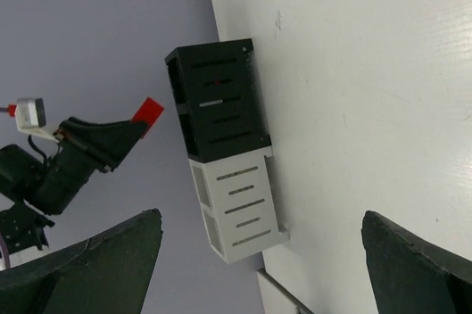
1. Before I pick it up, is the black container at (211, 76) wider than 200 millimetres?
no
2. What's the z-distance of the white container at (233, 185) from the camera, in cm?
approximately 61.4 centimetres
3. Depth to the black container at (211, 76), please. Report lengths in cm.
approximately 56.9 centimetres
